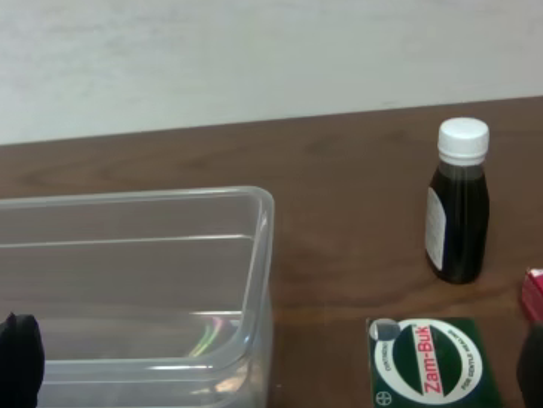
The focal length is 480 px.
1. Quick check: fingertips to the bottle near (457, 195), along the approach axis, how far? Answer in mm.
Around 204mm forward.
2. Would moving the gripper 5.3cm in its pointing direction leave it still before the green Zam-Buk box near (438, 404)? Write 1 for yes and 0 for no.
1
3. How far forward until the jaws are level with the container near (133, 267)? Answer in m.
About 0.20m, forward only.
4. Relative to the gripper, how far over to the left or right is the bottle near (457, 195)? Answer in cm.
Best guess: 11cm to the right.
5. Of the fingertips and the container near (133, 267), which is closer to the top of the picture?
The container near (133, 267) is closer to the top edge than the fingertips.
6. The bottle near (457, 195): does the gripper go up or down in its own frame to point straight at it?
Go down.
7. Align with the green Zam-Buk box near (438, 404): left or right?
right
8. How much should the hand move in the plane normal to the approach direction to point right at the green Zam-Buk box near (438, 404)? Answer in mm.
You'd move 78mm to the right and 128mm down.
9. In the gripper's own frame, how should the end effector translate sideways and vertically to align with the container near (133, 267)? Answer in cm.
Shift 10cm to the left and 12cm down.
